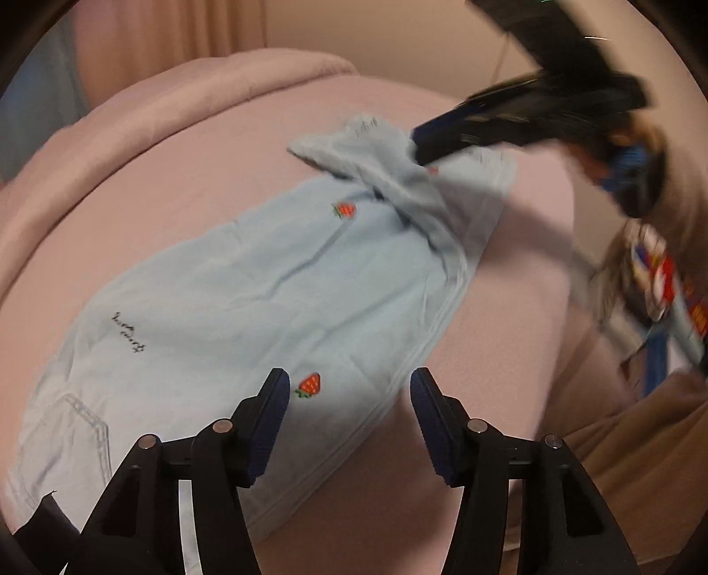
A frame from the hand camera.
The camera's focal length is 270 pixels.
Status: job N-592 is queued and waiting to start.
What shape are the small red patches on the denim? Strawberry-shaped
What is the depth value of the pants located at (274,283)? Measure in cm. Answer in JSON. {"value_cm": 17.3}
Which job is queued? N-592
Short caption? Gripper over light blue denim
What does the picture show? A light blue denim garment with small strawberry designs lies on a pink padded surface, with black gripper jaws in the foreground and another black gripper held at the upper right.
